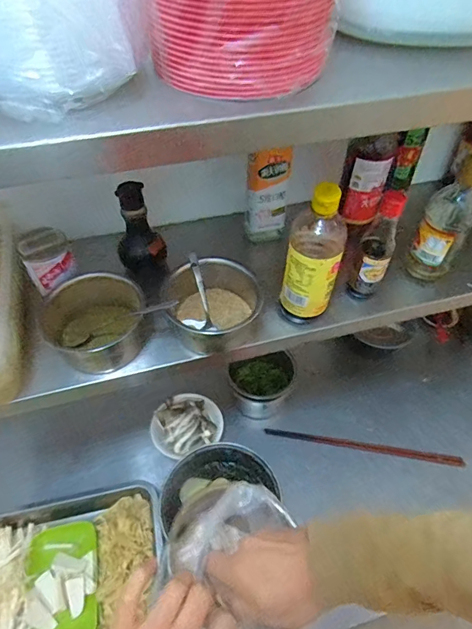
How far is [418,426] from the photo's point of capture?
922 millimetres

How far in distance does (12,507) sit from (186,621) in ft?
2.553

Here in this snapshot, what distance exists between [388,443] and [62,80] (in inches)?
34.40

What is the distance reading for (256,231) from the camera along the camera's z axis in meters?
0.698

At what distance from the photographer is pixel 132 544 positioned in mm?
731

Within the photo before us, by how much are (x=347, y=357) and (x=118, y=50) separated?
0.864 metres

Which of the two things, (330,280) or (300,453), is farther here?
(300,453)

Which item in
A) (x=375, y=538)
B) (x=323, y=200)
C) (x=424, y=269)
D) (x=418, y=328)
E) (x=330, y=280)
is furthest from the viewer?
(x=418, y=328)

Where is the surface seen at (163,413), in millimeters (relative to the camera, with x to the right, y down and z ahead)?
(-152, 208, 874)

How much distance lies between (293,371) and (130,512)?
1.453 ft

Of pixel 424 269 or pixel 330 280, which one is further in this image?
pixel 424 269

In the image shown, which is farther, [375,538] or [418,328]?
[418,328]

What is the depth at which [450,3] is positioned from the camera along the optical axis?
39.1 cm

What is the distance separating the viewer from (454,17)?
0.404 m

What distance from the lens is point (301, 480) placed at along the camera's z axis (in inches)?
33.45

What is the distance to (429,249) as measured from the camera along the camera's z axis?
24.02 inches

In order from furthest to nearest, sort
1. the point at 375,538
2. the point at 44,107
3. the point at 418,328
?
1. the point at 418,328
2. the point at 375,538
3. the point at 44,107

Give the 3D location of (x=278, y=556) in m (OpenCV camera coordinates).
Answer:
(0.039, 0.219, 0.376)

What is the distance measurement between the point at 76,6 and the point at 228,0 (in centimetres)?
10.4

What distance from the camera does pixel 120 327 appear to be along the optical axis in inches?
23.17

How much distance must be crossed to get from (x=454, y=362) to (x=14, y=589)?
101.8 centimetres

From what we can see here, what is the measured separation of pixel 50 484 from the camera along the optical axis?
0.964 m

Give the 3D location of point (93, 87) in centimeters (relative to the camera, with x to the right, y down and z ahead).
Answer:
(-10.8, -17.2, 31.4)
